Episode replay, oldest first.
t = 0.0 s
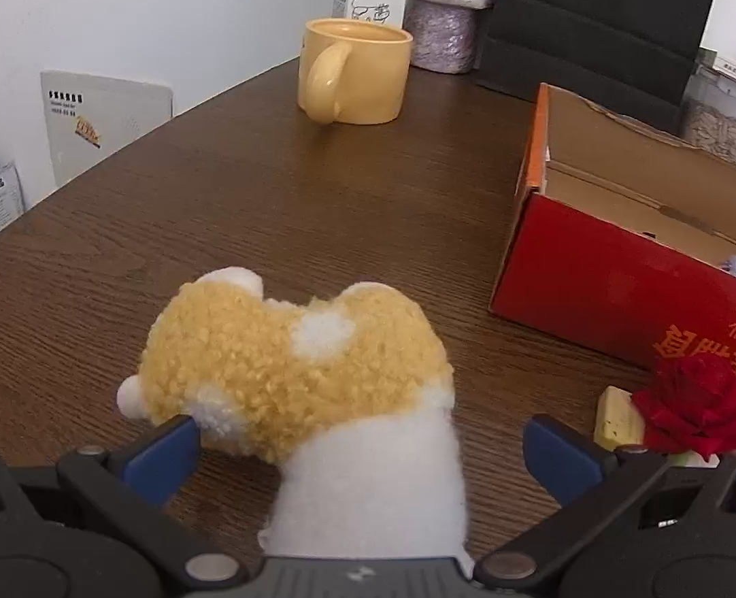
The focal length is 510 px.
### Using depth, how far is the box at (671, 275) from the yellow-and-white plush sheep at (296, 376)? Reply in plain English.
The 3D distance between the box at (671, 275) and the yellow-and-white plush sheep at (296, 376) comes to 16.8 centimeters.

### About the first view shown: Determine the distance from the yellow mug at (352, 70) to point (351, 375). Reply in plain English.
A straight line from the yellow mug at (352, 70) to point (351, 375) would be 31.7 centimeters long.

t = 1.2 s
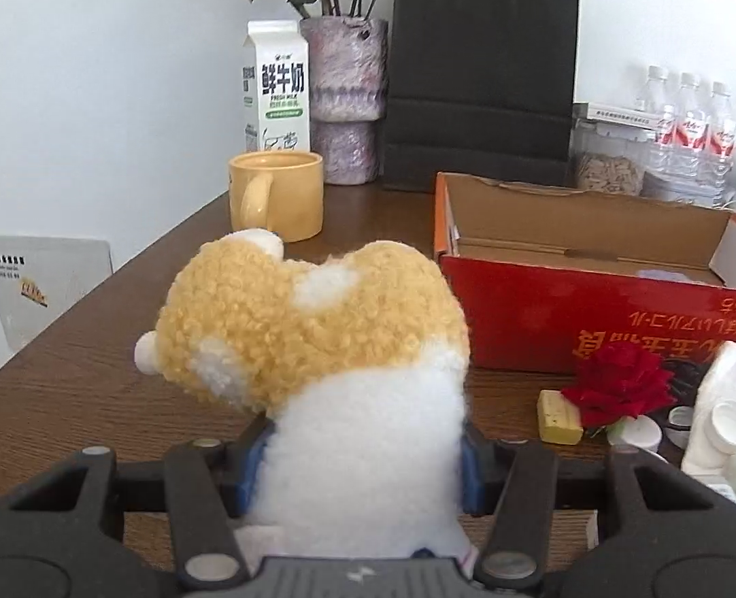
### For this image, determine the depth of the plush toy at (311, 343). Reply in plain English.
The plush toy at (311, 343) has a depth from the camera of 12.5 centimeters.

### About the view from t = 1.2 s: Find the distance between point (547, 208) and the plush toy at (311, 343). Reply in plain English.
Straight-line distance, point (547, 208) to the plush toy at (311, 343): 40.7 centimeters.

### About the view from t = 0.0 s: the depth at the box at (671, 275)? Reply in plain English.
From the lens, the box at (671, 275) is about 19.7 centimeters away.

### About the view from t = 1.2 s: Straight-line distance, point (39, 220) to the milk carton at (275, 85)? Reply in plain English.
Between point (39, 220) and the milk carton at (275, 85), the distance is 69.5 centimeters.

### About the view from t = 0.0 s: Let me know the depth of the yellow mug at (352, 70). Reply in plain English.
Looking through the camera, the yellow mug at (352, 70) is about 38.0 centimeters away.

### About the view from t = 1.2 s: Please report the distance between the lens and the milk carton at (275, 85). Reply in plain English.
Seen from the camera, the milk carton at (275, 85) lies at a depth of 60.1 centimeters.

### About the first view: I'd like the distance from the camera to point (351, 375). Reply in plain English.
The z-distance from the camera to point (351, 375) is 13.7 centimeters.

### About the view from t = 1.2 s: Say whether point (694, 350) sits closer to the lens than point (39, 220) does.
Yes.

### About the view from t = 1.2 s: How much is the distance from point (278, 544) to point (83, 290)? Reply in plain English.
Straight-line distance, point (278, 544) to point (83, 290): 108.4 centimeters.

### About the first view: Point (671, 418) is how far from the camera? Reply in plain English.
Point (671, 418) has a depth from the camera of 18.0 centimeters.

